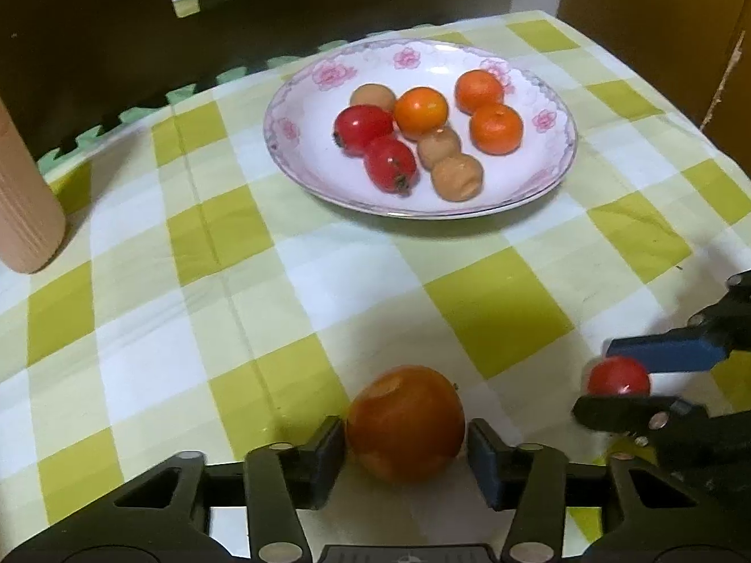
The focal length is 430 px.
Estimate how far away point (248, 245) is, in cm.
21.4
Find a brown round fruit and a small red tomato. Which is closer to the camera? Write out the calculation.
Brown round fruit: at (404, 423), depth ≈ 13.3 cm
Small red tomato: at (360, 123), depth ≈ 21.8 cm
Comparison: 13.3 < 21.8
Closer to the camera: brown round fruit
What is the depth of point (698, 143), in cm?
27.7
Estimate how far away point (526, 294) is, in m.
0.208
